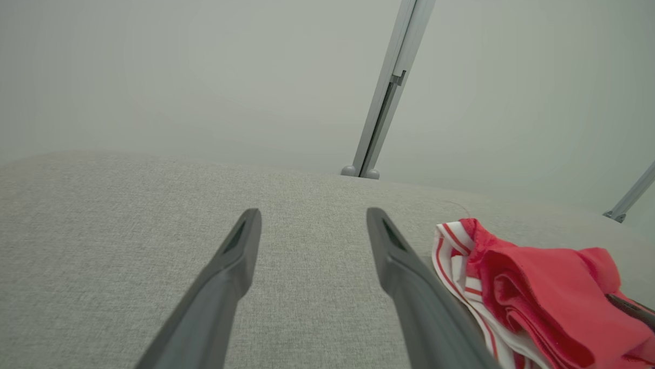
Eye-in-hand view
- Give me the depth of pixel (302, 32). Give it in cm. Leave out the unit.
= 57.0
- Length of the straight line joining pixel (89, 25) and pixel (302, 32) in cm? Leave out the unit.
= 42.7
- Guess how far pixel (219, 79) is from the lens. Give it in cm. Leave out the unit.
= 59.3
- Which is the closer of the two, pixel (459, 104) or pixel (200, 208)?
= pixel (200, 208)
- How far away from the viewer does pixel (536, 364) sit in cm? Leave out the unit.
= 16.5
